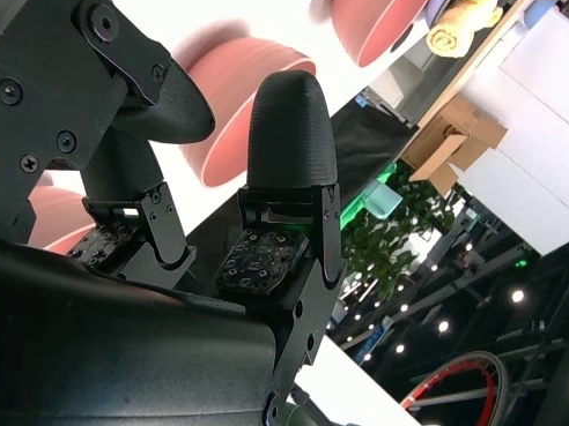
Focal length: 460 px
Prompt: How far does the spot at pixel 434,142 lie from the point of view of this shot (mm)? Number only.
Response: 2318

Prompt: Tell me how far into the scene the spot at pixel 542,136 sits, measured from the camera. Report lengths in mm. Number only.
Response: 2152

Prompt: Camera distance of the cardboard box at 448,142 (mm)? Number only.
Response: 2245

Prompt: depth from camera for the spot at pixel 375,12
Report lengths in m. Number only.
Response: 0.374

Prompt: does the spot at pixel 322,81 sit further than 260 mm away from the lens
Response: Yep.

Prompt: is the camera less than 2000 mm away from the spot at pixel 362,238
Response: Nope.

